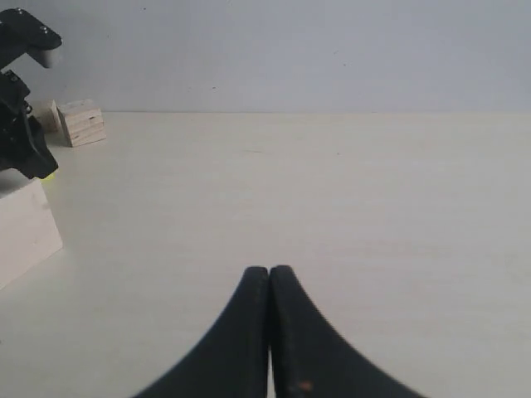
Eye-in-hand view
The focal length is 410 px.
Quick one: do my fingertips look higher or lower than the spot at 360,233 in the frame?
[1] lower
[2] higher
1
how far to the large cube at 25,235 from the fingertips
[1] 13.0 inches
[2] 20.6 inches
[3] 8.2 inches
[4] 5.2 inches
1
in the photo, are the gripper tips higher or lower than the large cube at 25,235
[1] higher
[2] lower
2
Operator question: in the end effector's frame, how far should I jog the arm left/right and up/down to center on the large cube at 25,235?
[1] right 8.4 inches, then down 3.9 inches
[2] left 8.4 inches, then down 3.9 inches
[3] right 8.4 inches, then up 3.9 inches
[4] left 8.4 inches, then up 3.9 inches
2
